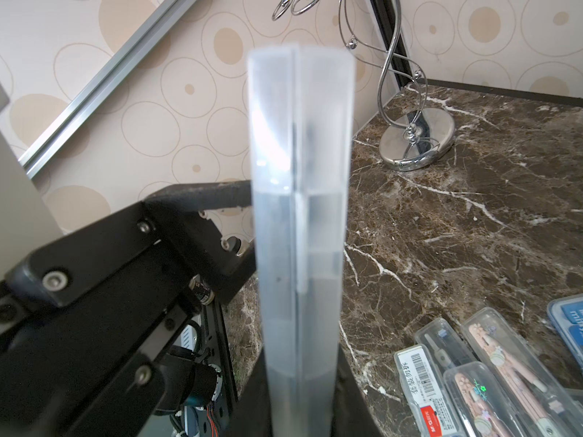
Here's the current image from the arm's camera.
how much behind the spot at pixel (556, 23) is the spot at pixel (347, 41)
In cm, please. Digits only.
23.9
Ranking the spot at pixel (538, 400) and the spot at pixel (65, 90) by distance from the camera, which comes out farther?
spot at pixel (65, 90)
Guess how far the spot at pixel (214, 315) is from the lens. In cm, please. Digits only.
58.2
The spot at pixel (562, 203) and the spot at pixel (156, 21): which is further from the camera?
spot at pixel (156, 21)
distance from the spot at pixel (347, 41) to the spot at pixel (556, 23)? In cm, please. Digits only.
37.1
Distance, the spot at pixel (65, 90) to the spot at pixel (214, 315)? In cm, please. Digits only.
49.5
